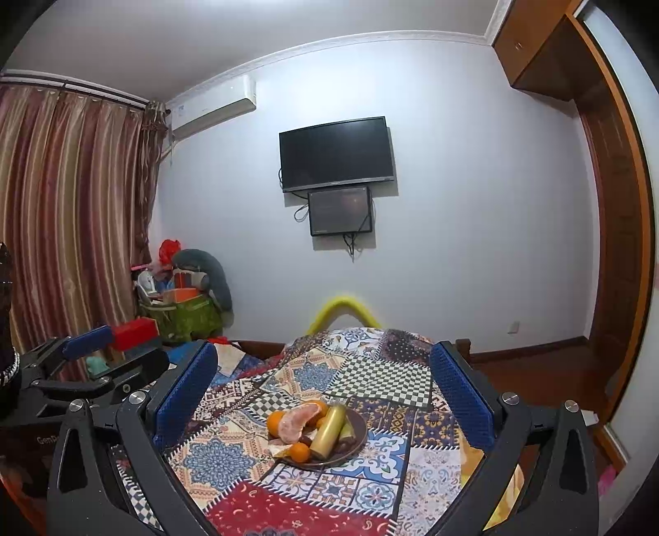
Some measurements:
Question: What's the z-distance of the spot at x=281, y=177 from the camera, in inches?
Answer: It's 63.3in away.

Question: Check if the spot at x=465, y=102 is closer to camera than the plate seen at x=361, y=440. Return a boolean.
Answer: false

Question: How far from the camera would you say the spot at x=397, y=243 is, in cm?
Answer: That's 156.1cm.

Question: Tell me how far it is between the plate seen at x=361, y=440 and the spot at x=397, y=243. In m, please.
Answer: They're about 1.330m apart.

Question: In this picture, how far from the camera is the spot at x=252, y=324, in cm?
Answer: That's 191.7cm.

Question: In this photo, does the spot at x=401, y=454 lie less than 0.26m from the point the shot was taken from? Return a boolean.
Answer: false

